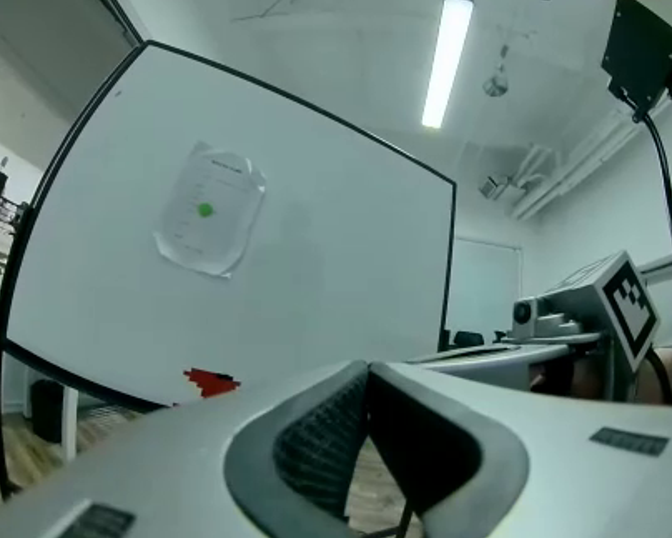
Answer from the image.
camera range gap the spot at x=476, y=92 over the spot at x=431, y=97 (feet) ... 1
range offset the spot at x=483, y=323 behind the spot at x=265, y=95 (feet) ... 8
estimated 3D distance, the spot at x=476, y=92 to the spot at x=541, y=220 (feet) ... 8
camera-to-spot at x=458, y=34 distance (feet) ... 4
camera depth of the spot at x=564, y=197 (feet) ... 8
spatial distance the spot at x=564, y=197 to the spot at x=458, y=34 (feet) ... 9
